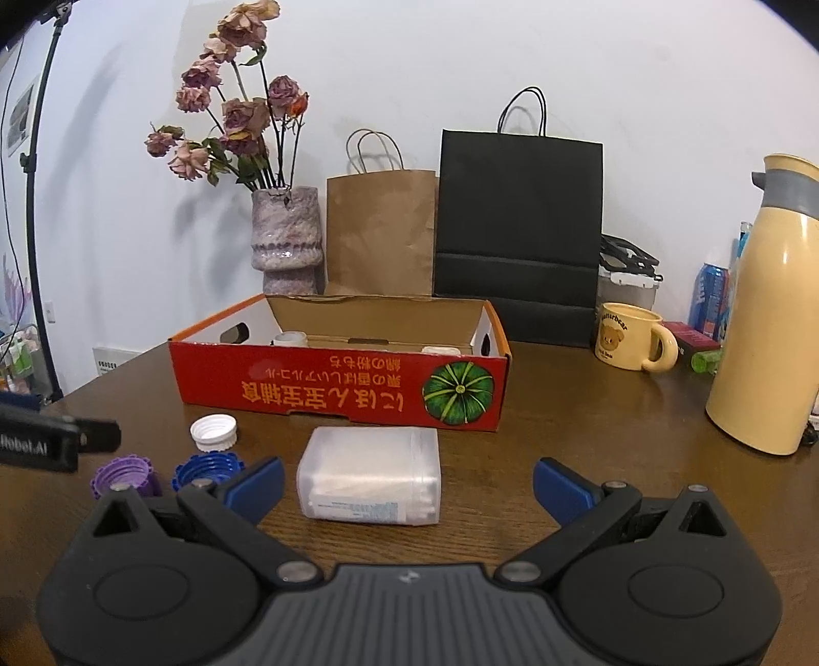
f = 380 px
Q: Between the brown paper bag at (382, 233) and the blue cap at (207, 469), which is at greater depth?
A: the brown paper bag
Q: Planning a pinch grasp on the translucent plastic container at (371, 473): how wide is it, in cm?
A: 8 centimetres
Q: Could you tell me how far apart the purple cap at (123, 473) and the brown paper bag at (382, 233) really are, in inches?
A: 20 inches
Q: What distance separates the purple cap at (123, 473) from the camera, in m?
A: 0.21 metres
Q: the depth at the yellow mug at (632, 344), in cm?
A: 45 centimetres
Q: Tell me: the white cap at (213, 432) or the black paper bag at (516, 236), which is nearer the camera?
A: the white cap
